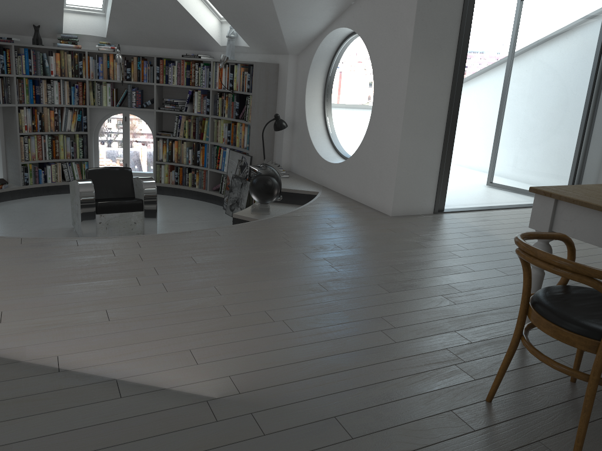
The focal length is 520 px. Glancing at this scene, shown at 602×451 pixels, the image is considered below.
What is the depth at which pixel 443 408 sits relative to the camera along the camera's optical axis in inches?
81.8

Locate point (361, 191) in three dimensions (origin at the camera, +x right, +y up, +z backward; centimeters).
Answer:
(63, 19, -541)

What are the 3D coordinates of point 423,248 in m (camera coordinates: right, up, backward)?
(0.96, -0.30, -4.08)

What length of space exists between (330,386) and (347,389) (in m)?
0.07

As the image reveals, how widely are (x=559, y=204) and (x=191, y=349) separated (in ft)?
6.03

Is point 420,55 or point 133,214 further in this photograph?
point 133,214

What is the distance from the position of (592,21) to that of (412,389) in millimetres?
26777

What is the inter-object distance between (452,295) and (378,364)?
3.44 feet

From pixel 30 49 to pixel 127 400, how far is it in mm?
6408

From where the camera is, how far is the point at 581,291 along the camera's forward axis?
2.08 meters

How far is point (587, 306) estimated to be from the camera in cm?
194

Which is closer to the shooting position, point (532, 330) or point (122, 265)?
point (532, 330)

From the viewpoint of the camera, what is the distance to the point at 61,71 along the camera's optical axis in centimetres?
720

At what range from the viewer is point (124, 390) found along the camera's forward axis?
2.04 meters

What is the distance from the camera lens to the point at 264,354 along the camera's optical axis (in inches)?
93.4

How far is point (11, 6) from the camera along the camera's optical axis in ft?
21.1

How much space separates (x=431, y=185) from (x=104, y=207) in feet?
11.4

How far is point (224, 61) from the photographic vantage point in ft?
22.3

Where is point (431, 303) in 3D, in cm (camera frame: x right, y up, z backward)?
(77, -55, -306)

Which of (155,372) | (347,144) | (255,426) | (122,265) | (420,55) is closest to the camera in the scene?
(255,426)

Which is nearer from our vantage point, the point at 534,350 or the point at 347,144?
the point at 534,350

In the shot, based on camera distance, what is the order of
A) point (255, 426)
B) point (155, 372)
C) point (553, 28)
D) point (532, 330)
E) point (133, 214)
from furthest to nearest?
point (553, 28), point (133, 214), point (532, 330), point (155, 372), point (255, 426)

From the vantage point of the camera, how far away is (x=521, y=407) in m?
2.12
